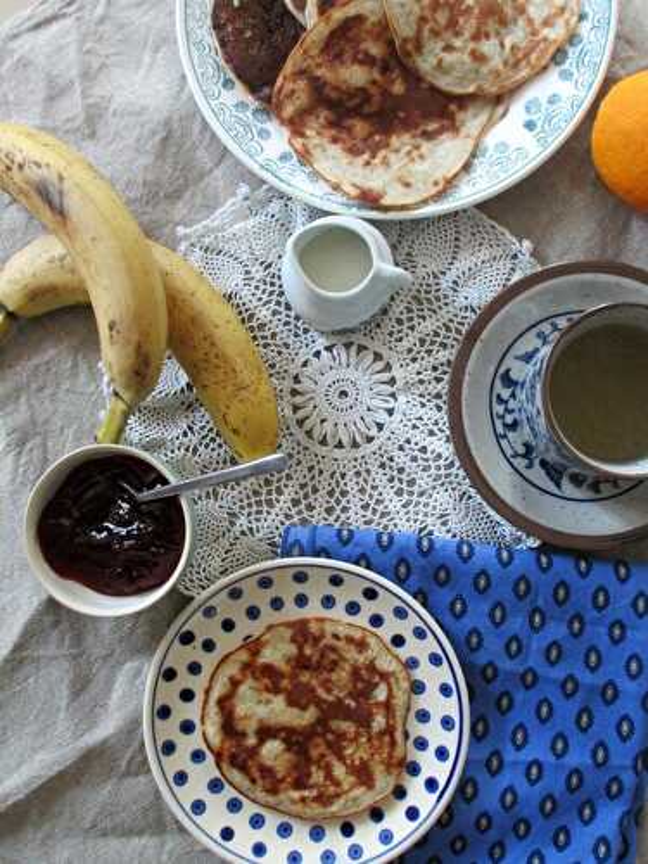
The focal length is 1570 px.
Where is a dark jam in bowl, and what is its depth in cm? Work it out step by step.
Location: (113, 527)
Edges: (47, 503), (180, 555)
Size in pixels = √((180 − 47)² + (555 − 503)²) = 143 px
Actual size ≈ 8.1 cm
Depth = focal length × actual size ÷ size in pixels = 1570 × 8.1 ÷ 143 = 88.9 cm
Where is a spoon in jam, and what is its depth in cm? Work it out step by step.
Location: (216, 477)
Edges: (135, 498), (287, 460)
Size in pixels = √((287 − 135)² + (498 − 460)²) = 157 px
Actual size ≈ 8.7 cm
Depth = focal length × actual size ÷ size in pixels = 1570 × 8.7 ÷ 157 = 87.0 cm
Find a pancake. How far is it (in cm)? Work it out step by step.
Location: (310, 717)
Edges: (203, 712), (405, 723)
Size in pixels = √((405 − 203)² + (723 − 712)²) = 202 px
Actual size ≈ 11.8 cm
Depth = focal length × actual size ÷ size in pixels = 1570 × 11.8 ÷ 202 = 91.7 cm
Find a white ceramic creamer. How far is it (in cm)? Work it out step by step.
Location: (339, 272)
Edges: (282, 275), (408, 273)
Size in pixels = √((408 − 282)² + (275 − 273)²) = 126 px
Actual size ≈ 7.3 cm
Depth = focal length × actual size ÷ size in pixels = 1570 × 7.3 ÷ 126 = 91.0 cm
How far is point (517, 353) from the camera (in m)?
0.917
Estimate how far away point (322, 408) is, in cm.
93.5
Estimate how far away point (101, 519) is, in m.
0.884
